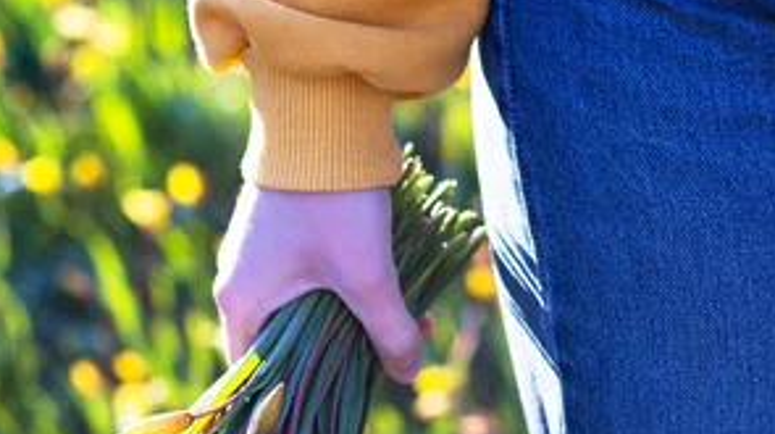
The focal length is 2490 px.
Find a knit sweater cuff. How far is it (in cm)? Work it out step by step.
Location: (319, 132)
Opposite edges: (253, 114), (398, 151)
Apparent size = √((398 − 253)² + (151 − 114)²) = 150 px
Real size ≈ 7.0 cm
Depth = focal length × real size ÷ apparent size = 2490 × 7.0 ÷ 150 = 116.2 cm
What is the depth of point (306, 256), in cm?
119.6
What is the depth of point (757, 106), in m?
1.078
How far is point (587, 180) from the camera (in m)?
1.088
